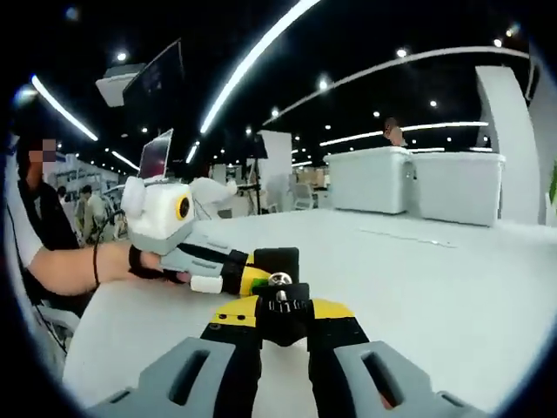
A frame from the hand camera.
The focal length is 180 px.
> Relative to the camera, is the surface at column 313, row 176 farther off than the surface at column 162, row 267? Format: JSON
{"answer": true}
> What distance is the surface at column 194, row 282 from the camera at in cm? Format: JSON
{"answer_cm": 14.7}
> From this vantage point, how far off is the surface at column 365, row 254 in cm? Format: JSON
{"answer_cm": 30.3}
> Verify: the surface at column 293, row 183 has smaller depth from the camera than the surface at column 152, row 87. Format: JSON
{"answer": false}
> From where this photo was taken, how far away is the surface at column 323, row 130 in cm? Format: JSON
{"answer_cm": 462.9}
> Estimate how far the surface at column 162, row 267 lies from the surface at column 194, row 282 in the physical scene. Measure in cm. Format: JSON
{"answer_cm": 3.7}
